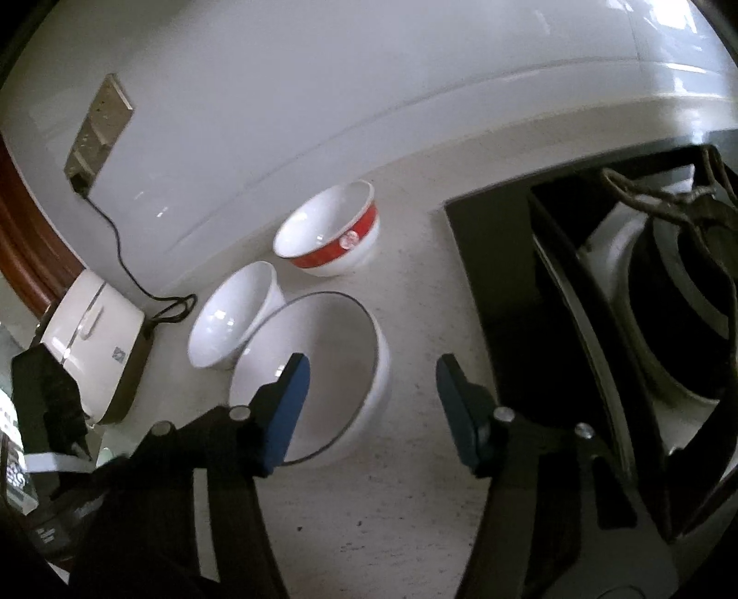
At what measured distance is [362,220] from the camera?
0.243 meters

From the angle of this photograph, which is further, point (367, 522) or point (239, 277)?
point (239, 277)

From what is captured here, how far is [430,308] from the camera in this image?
22.5 centimetres

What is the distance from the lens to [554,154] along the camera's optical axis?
0.283 metres

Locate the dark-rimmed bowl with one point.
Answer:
(323, 350)

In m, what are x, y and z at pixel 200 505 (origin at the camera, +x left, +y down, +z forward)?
(0.165, 0.204, 0.177)

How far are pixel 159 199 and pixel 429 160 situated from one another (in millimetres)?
415

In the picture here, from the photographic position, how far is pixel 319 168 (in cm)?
34.0

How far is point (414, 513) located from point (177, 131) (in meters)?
0.476

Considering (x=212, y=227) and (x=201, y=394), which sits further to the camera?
(x=212, y=227)

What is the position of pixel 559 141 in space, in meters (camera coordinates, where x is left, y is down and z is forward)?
(-0.248, -0.201, 0.280)

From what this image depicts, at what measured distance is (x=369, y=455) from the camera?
166 millimetres

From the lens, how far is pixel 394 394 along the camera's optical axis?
0.188m

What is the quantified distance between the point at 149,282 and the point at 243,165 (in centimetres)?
36.4

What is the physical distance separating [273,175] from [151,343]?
1.410 feet

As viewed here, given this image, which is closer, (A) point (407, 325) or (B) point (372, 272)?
(A) point (407, 325)

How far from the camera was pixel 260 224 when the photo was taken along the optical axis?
0.397 metres

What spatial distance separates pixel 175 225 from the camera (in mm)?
385
